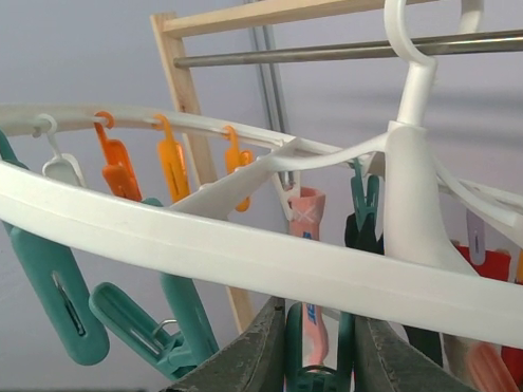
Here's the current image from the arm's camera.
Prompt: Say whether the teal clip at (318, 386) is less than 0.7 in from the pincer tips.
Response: no

